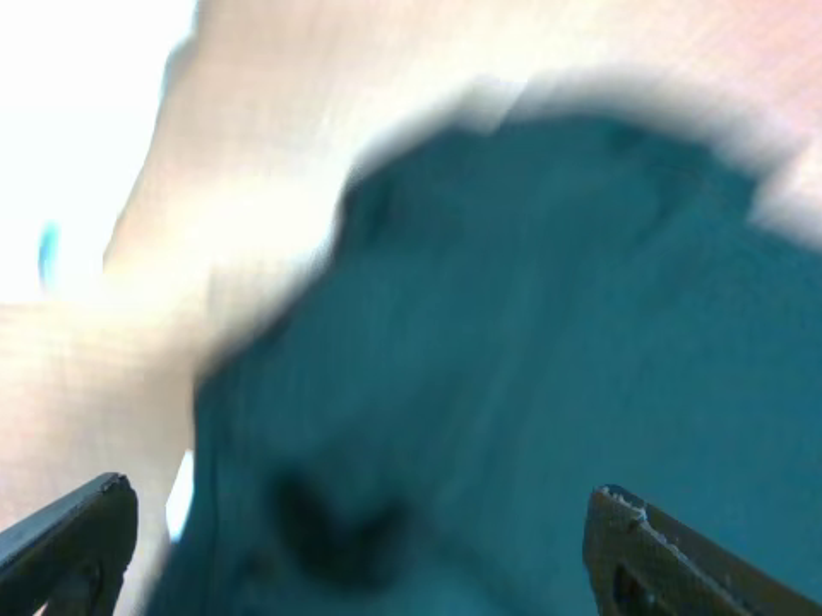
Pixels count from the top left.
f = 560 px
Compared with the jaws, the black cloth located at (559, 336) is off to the right.
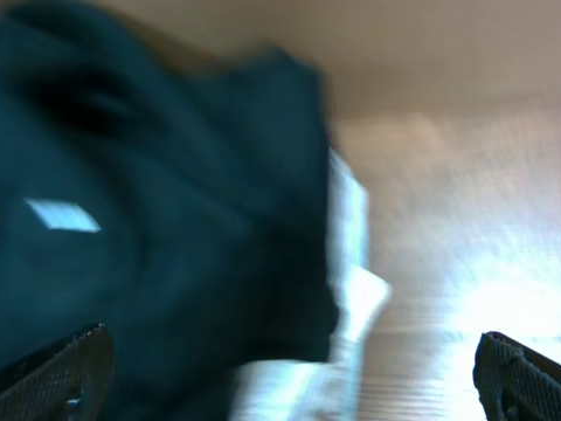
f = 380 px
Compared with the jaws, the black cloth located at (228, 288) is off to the left.
